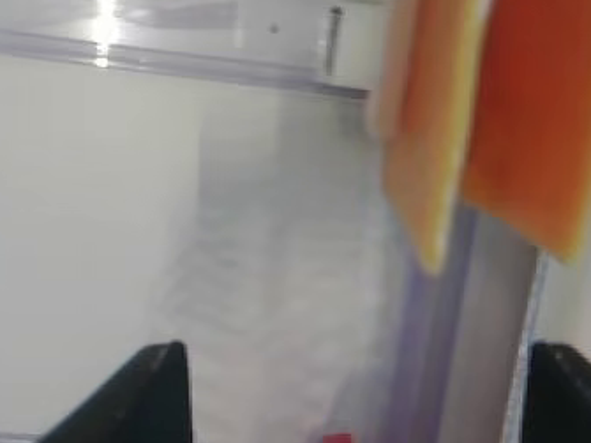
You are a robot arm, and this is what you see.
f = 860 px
Between the surface at (96, 408) and the surface at (253, 353), how much farther out is the latter?
Answer:
17.0 centimeters.
Could you check if the surface at (191, 295) is closer to the camera than 34 centimeters?
Answer:
Yep.
I'd like to know the distance between the surface at (134, 2) and the surface at (191, 295).
Answer:
8.7 centimeters.
How far into the scene is the surface at (283, 359), counting from the camera?
Answer:
26.9 centimeters.
What's the range from the camera to the surface at (590, 332)?
Answer:
26.9 centimeters.
From the surface at (233, 433), how far is the surface at (96, 408)?
Answer:
18.2 centimeters.
Tell me the distance between the camera and the surface at (134, 2).
Answer:
23.9 centimeters.
